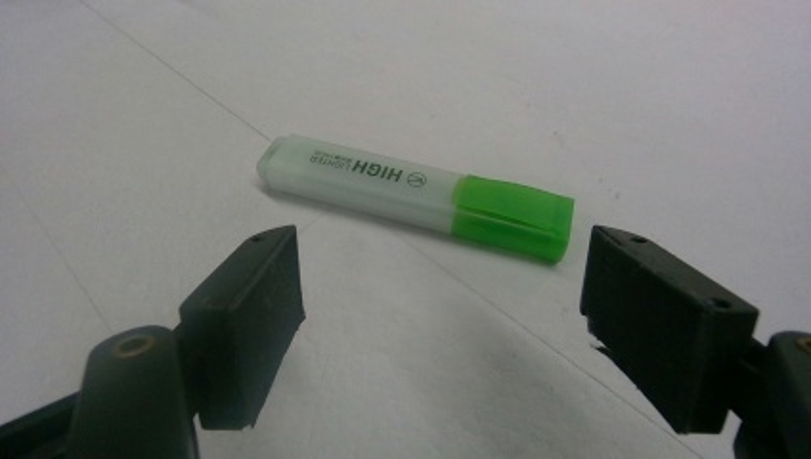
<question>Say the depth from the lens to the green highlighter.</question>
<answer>Its depth is about 14.1 centimetres.</answer>
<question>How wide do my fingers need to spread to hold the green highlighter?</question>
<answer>Just about 2.1 centimetres.</answer>
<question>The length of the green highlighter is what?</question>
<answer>Estimated 11.7 centimetres.</answer>
